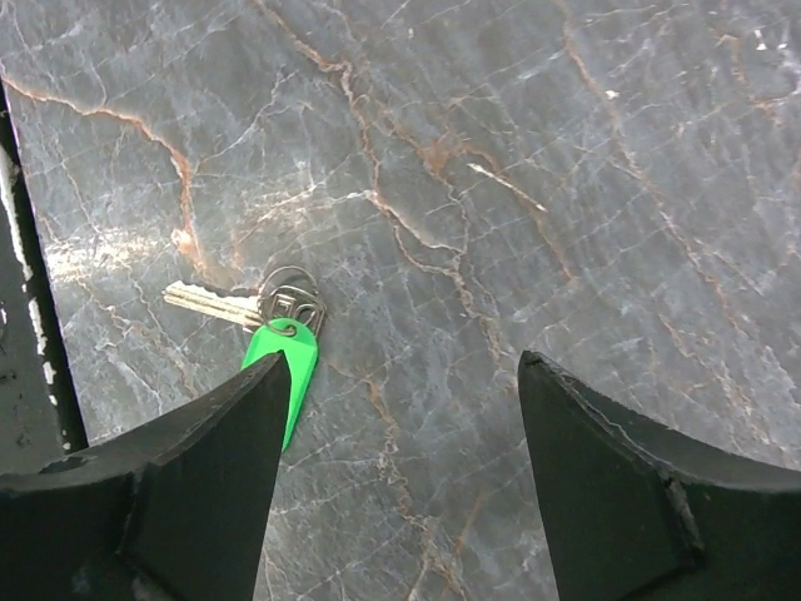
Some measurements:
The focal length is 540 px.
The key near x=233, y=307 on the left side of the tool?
Yes.
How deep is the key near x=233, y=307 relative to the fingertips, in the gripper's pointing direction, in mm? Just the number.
31
